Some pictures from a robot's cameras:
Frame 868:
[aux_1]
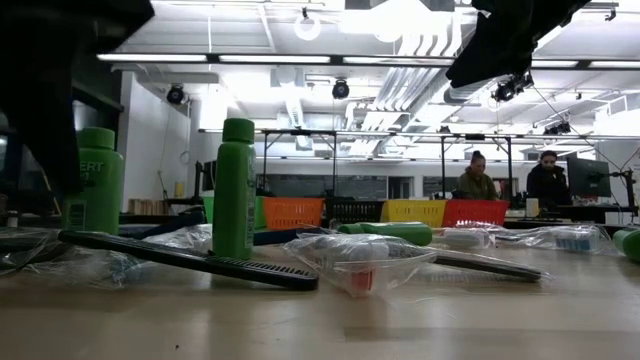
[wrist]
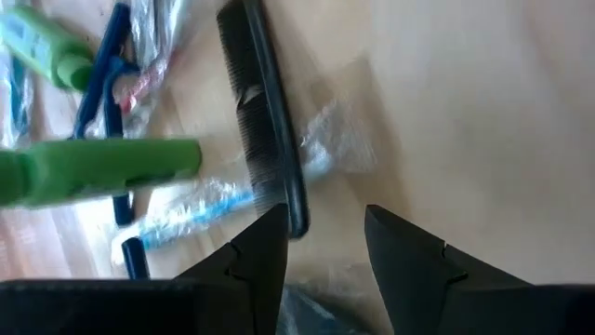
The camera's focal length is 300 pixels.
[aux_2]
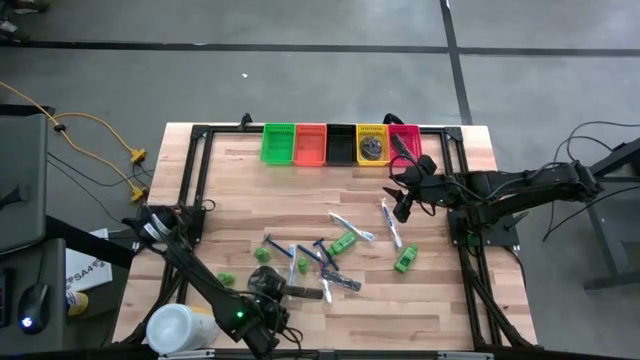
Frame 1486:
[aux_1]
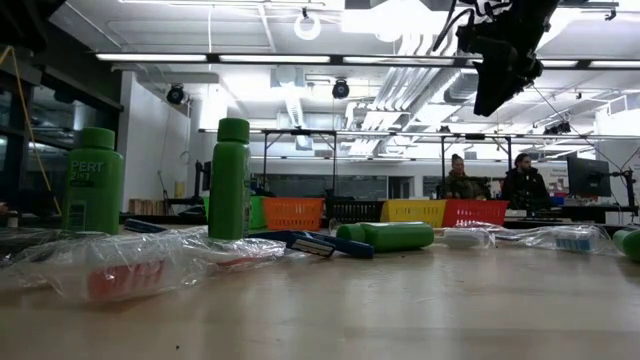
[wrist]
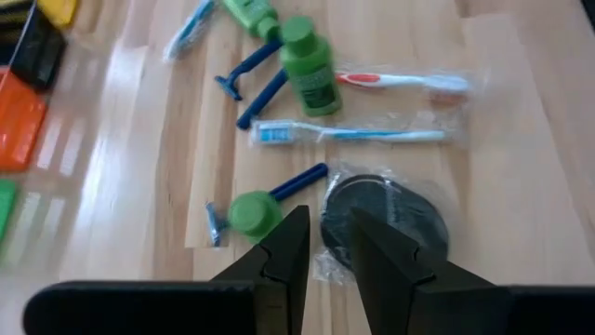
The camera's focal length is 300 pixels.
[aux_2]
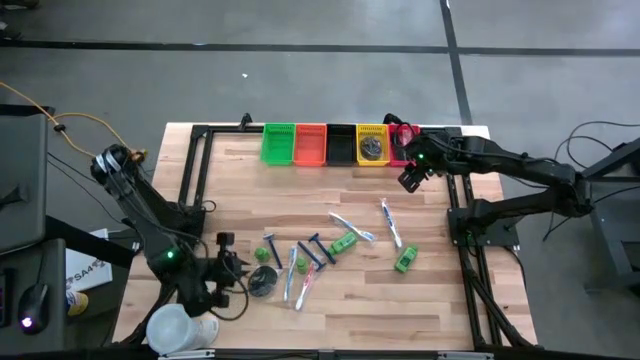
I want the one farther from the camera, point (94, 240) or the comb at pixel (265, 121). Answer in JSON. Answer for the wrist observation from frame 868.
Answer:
{"value": "point (94, 240)"}
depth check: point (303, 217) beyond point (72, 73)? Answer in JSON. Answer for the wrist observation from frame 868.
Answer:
{"value": false}
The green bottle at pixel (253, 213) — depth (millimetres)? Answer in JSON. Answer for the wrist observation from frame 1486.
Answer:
{"value_mm": 168}
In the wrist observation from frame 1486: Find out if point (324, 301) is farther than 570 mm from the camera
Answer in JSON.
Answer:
{"value": false}
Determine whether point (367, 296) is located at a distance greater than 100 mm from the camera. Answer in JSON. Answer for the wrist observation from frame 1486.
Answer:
{"value": false}
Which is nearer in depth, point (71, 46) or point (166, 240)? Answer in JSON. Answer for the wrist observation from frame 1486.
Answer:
{"value": "point (166, 240)"}
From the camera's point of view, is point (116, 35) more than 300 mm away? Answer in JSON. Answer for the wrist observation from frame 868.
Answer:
{"value": false}
